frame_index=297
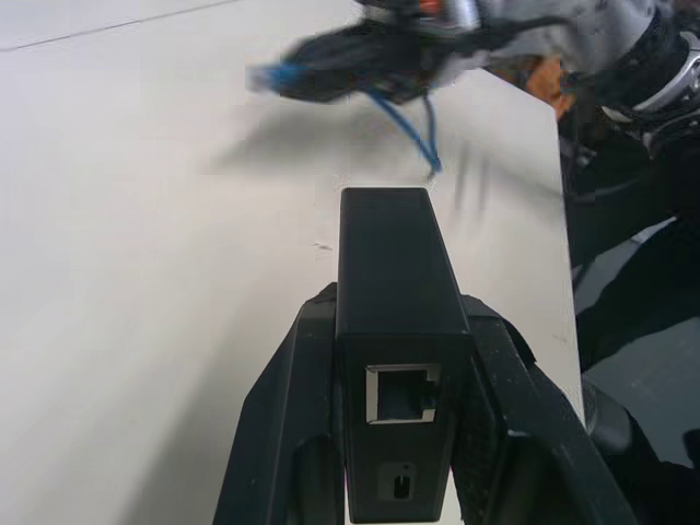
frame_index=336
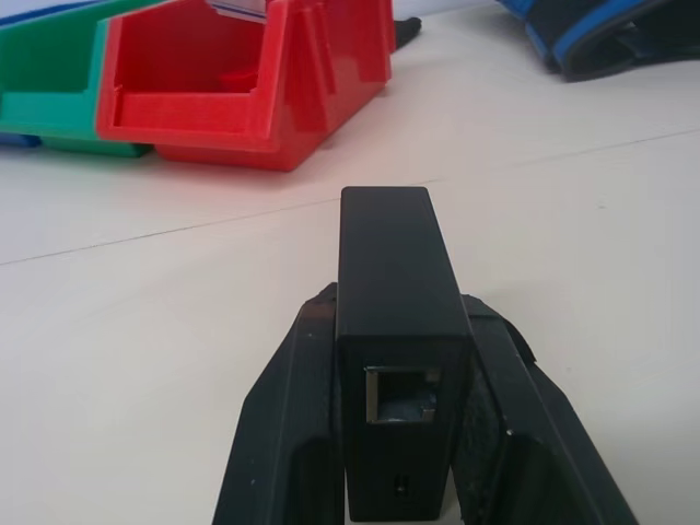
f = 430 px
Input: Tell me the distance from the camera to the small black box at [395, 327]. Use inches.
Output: 2.4 inches
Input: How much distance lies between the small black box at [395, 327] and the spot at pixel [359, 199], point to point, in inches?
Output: 1.6 inches
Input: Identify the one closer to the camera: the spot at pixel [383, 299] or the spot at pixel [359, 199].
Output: The spot at pixel [383, 299]
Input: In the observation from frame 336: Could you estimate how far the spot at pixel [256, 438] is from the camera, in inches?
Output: 2.3 inches
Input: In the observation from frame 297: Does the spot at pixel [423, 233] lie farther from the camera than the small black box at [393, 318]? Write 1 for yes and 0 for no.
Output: 1
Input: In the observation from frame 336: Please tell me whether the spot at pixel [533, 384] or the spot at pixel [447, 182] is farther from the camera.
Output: The spot at pixel [447, 182]
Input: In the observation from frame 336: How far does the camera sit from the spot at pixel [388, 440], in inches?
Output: 2.7 inches
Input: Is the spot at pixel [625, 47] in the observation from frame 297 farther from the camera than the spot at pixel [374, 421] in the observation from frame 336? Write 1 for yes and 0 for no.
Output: 1
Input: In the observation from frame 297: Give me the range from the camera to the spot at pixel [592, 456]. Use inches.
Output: 2.2 inches
